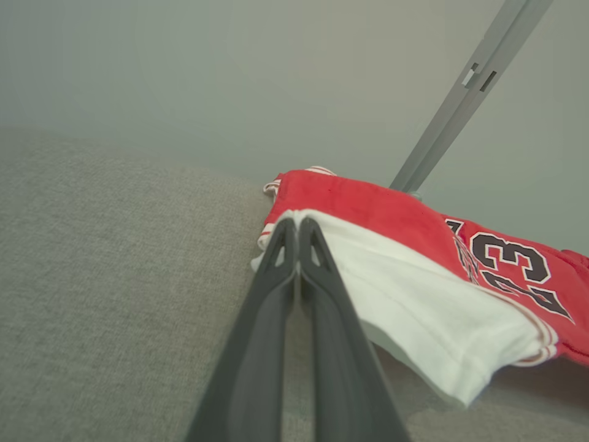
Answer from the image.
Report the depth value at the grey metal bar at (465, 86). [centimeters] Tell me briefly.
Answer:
From the viewpoint of this photo, the grey metal bar at (465, 86) is 48.7cm away.
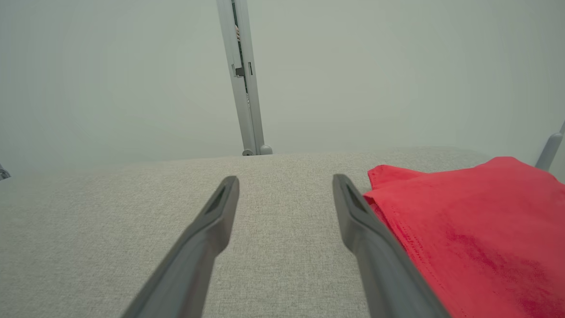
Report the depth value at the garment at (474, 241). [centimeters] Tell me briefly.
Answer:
From the viewpoint of this photo, the garment at (474, 241) is 18.2cm away.
